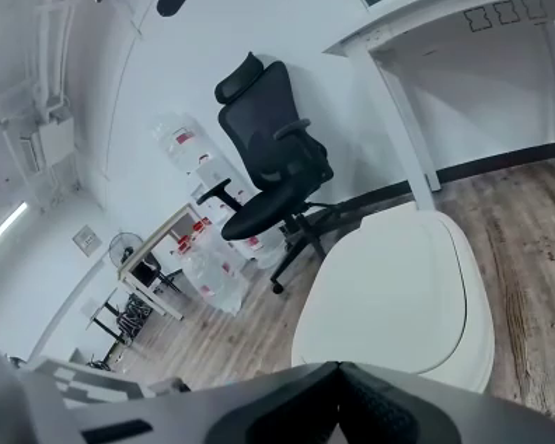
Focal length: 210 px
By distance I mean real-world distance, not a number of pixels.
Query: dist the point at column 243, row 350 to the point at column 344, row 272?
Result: 93.2 cm
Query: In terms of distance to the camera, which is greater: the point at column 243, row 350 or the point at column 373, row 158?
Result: The point at column 373, row 158
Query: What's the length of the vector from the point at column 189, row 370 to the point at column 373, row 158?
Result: 171.3 cm
